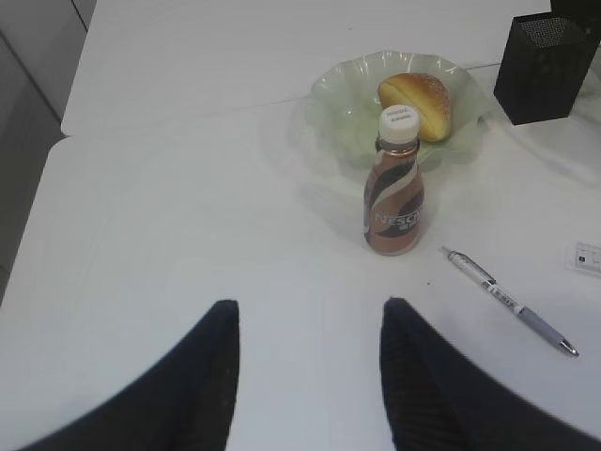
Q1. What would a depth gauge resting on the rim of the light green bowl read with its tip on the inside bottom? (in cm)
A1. 4.7

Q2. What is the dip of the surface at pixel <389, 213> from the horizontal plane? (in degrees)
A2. 82

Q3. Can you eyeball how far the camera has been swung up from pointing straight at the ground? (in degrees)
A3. 39

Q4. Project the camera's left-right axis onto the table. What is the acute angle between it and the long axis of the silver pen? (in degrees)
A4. 54

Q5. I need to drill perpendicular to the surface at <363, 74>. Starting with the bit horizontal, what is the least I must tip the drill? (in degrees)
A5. 44

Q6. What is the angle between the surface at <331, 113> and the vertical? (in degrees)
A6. 41

